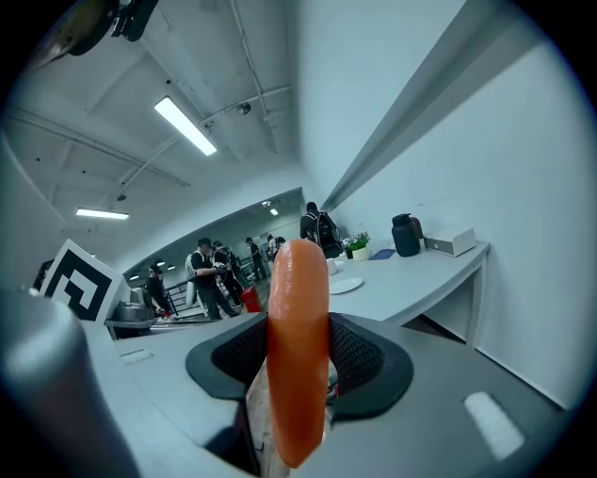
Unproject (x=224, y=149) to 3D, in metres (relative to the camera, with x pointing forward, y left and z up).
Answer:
(2.434, 1.507, 1.826)

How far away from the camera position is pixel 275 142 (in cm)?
258.4

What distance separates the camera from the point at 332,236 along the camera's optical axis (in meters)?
1.97

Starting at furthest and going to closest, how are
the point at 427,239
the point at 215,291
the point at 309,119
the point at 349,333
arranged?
1. the point at 215,291
2. the point at 309,119
3. the point at 427,239
4. the point at 349,333

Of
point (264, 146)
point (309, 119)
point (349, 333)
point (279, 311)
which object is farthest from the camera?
point (264, 146)

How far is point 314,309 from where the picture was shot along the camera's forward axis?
0.09 metres

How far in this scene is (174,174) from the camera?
237.4 cm

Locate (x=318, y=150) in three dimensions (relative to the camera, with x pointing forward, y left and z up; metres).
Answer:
(1.643, -0.258, 1.136)

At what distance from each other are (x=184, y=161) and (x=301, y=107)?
2472 millimetres

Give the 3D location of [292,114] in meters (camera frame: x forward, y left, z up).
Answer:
(1.973, 0.107, 2.122)

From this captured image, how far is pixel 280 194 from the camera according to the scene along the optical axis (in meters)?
3.01

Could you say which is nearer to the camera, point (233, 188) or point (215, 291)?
point (215, 291)

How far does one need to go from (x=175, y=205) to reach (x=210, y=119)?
2.42 metres

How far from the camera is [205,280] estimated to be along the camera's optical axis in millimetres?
1820

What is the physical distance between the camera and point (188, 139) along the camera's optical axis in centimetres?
139.0

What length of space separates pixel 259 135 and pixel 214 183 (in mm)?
1477

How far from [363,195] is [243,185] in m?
2.56

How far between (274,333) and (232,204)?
327.7cm

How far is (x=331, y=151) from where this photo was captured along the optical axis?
1.31 metres

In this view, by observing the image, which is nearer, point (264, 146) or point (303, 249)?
point (303, 249)

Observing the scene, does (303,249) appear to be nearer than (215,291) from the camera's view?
Yes

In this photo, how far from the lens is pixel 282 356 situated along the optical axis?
0.08m

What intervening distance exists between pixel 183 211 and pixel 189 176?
0.84 metres
